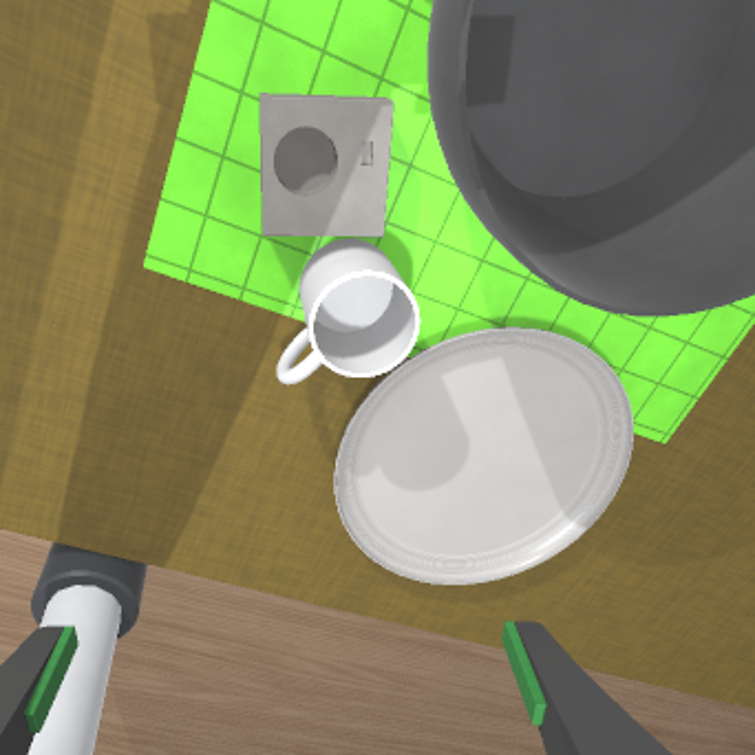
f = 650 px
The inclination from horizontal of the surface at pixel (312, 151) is 0°.
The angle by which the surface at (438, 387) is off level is 0°.
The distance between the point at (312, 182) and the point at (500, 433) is 25 centimeters.
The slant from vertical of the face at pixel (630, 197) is 28°.
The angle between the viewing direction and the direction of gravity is 28°.
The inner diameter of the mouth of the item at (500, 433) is 25 centimeters.
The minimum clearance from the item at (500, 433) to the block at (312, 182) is 9 centimeters.
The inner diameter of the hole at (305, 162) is 4 centimeters.
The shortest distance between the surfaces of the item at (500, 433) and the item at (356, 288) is 3 centimeters.
